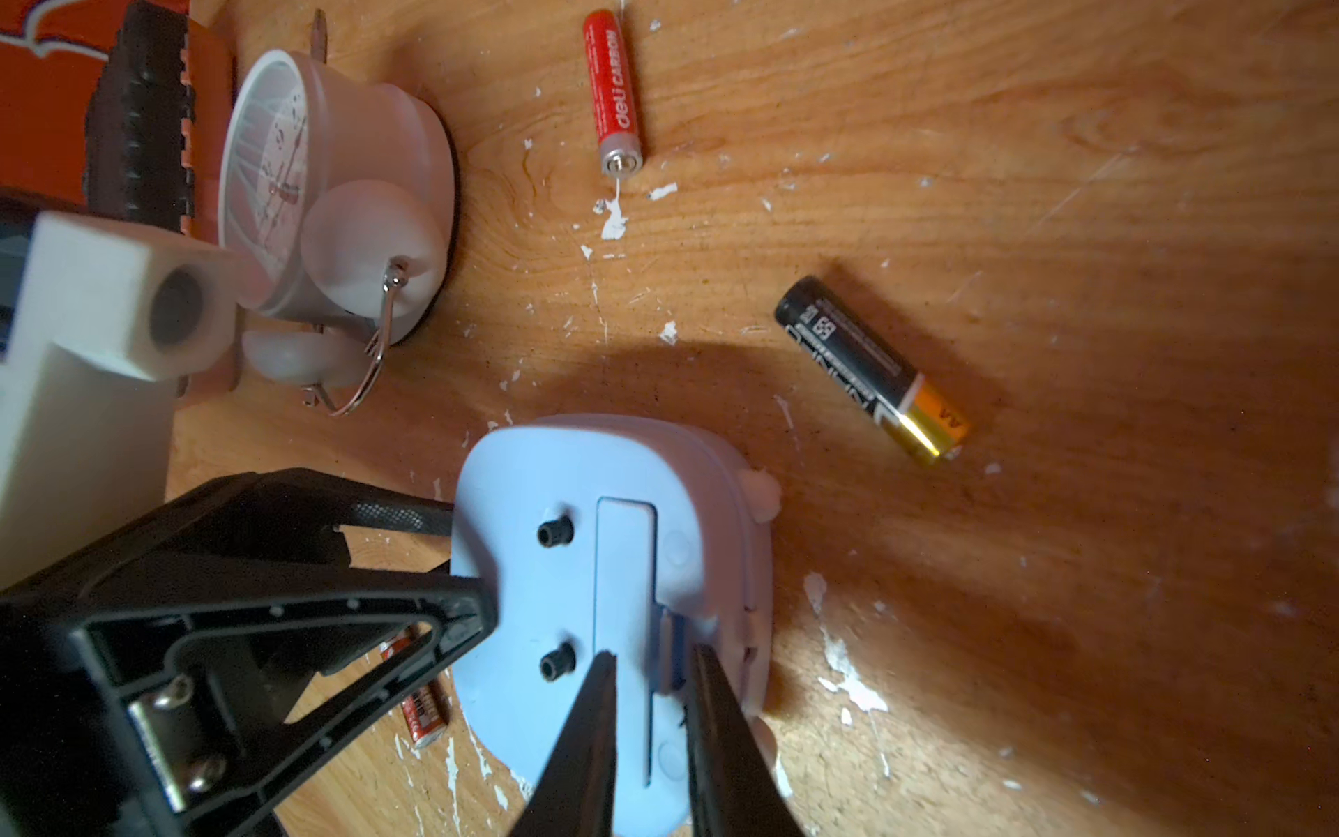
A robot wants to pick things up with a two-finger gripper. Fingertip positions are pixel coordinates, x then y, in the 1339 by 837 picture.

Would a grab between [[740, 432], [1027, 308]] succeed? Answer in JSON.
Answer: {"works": false, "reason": "blocked"}

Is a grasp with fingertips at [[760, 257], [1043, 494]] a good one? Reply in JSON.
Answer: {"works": true}

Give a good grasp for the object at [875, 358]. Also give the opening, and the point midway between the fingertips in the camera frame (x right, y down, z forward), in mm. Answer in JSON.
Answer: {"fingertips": [[816, 425], [931, 306]], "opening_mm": 36, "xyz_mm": [52, -9, 113]}

